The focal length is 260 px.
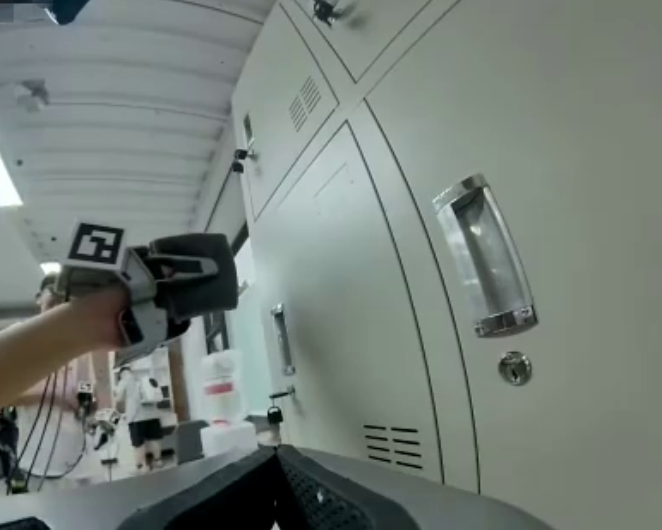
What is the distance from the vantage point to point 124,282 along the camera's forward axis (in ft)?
0.687

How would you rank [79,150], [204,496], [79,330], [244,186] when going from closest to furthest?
[204,496] → [79,330] → [244,186] → [79,150]

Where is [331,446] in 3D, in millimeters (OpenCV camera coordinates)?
(9, 215, 265)

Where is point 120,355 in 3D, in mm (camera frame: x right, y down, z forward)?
(-213, 86, 198)

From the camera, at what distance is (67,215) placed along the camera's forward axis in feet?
5.775

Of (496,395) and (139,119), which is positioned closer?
(496,395)

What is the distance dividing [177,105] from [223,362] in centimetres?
177.6

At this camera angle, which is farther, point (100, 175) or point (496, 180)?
point (100, 175)

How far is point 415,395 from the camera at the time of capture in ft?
0.650

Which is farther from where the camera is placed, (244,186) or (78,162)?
(78,162)

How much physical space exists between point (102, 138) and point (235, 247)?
1722 mm

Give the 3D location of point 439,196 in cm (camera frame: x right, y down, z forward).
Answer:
(8.4, -5.4, 20.3)

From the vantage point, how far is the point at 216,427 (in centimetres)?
122.5

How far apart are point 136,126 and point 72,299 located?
196.4cm

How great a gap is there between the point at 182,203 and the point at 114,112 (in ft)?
3.694

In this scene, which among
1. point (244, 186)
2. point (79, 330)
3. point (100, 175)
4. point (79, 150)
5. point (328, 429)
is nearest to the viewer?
point (79, 330)

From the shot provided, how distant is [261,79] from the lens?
0.495 m

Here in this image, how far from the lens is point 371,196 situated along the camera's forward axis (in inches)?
10.18

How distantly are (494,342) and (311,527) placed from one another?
156mm

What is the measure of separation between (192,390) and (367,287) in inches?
156.72

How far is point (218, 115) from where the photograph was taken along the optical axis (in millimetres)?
1696

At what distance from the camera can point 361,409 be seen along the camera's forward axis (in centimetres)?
24.1

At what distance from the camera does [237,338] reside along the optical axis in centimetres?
264.2
